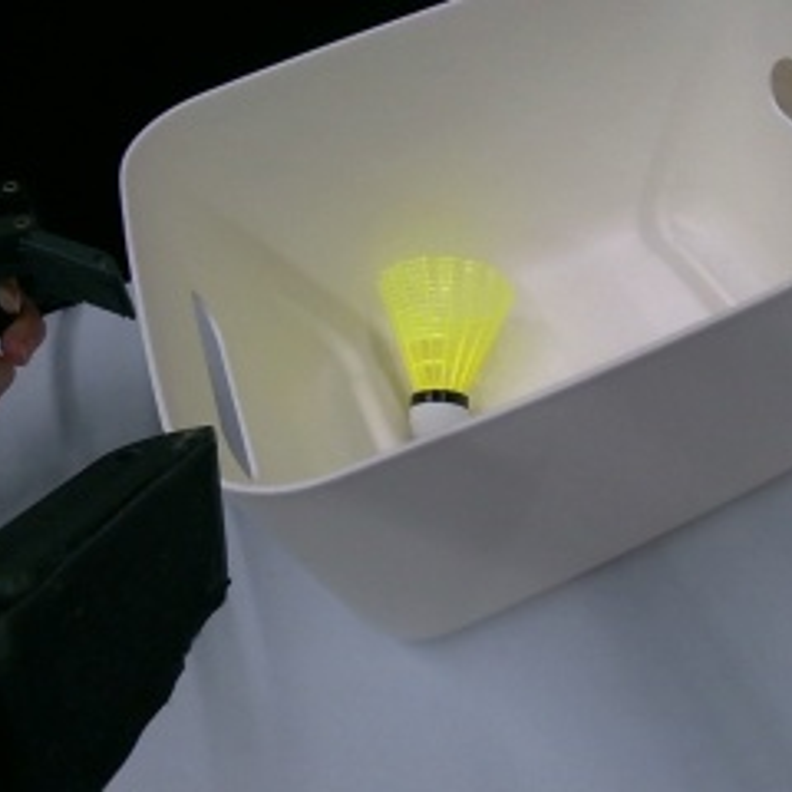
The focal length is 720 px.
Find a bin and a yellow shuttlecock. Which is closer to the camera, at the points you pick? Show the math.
Bin: pixel (661, 417), depth ≈ 20.2 cm
Yellow shuttlecock: pixel (443, 341), depth ≈ 32.8 cm
Comparison: 20.2 < 32.8
Closer to the camera: bin
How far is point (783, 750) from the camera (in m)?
0.247
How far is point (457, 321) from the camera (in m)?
0.330
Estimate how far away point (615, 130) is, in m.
0.348
